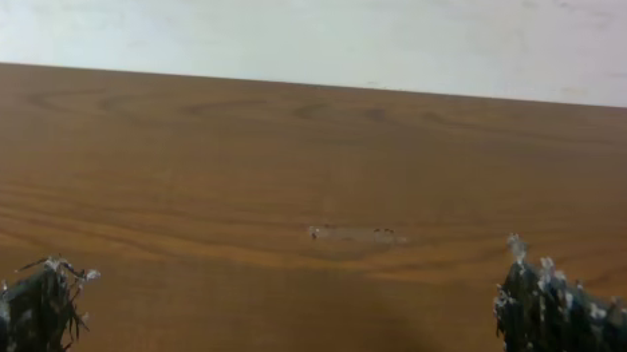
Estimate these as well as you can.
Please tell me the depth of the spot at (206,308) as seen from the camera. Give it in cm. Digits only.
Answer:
29.2
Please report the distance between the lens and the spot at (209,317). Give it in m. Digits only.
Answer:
0.286
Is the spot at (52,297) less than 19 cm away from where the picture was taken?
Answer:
Yes.
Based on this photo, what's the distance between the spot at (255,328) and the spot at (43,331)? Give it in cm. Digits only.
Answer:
20.9
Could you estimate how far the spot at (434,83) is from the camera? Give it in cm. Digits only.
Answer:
61.4
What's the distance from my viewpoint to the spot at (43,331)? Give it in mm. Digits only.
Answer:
86
